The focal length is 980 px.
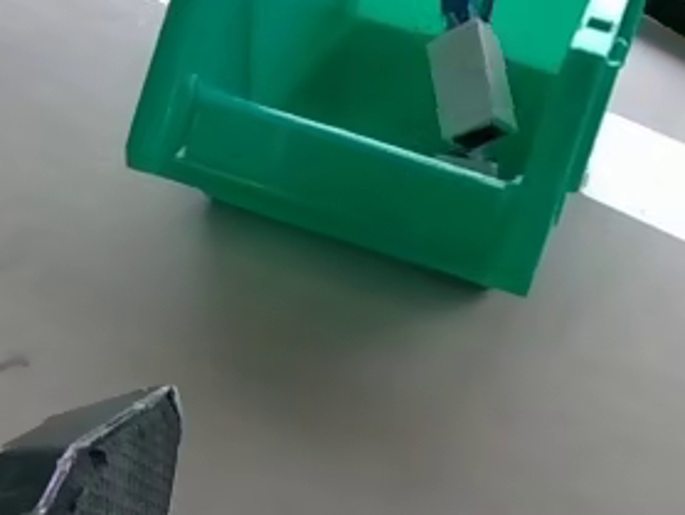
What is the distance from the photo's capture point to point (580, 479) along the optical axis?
24.0 centimetres

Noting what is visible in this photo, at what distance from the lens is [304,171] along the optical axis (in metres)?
0.274

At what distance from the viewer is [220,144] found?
0.279 metres

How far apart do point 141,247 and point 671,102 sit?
9.27 inches

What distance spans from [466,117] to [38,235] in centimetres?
13.2

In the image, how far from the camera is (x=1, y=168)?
0.309 m

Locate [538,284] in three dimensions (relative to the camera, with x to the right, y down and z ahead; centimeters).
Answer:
(6.1, 0.9, 29.6)

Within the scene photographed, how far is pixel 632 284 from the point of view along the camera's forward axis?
300 mm

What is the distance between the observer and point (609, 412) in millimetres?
259

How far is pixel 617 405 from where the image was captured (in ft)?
0.857

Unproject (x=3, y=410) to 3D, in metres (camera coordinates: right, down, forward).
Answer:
(-0.081, 0.037, 0.237)

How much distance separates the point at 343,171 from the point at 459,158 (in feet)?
0.192

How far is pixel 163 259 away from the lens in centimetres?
28.5

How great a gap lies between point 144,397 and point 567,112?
0.606 feet

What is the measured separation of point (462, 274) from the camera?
0.268 metres

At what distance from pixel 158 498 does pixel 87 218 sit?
0.210 m

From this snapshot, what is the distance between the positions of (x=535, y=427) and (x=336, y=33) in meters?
0.179

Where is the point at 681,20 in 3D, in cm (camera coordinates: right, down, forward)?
(16.0, -11.1, 45.2)
